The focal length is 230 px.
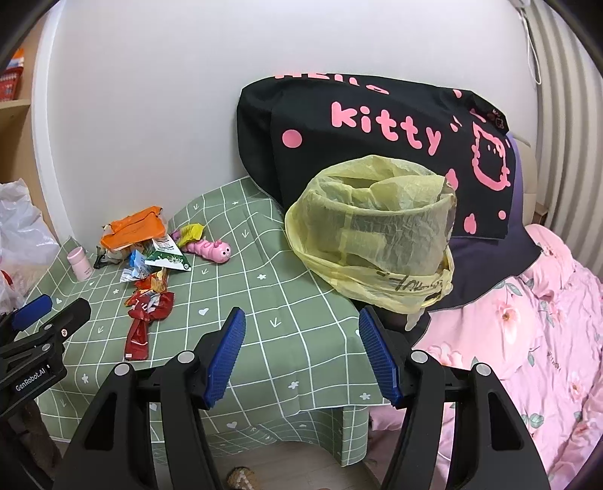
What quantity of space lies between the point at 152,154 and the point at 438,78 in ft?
2.823

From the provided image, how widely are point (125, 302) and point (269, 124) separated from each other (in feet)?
1.355

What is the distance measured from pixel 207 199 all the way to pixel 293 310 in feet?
1.110

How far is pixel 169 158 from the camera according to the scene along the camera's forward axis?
0.427 metres

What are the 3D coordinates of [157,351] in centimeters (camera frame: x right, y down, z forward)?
(-18.0, 12.2, 22.9)

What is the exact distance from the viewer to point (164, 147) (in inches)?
16.15

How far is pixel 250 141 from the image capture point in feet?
1.419

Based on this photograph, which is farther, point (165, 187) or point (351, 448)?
point (165, 187)

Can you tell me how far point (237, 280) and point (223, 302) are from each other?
0.050m

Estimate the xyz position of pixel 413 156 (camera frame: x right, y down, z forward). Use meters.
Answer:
(0.241, -0.209, 0.433)

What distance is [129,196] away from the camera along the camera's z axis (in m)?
0.429

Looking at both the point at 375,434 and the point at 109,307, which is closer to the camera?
the point at 109,307

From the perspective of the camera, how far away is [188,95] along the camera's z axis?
37.1 cm

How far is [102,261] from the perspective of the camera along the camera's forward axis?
383mm

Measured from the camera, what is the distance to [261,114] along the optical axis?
1.275ft

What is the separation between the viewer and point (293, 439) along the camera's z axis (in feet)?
1.361

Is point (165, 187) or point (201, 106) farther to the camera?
point (165, 187)

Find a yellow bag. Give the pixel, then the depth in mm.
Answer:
(377,229), 248 mm
